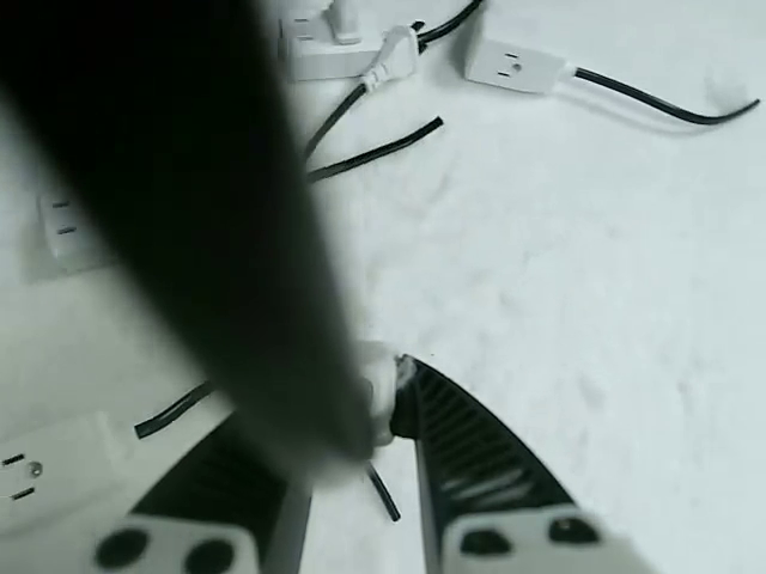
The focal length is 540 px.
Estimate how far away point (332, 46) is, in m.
0.26
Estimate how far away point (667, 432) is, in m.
0.24
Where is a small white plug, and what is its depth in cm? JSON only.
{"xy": [395, 62], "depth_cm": 28.4}
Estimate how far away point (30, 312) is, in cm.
21.5
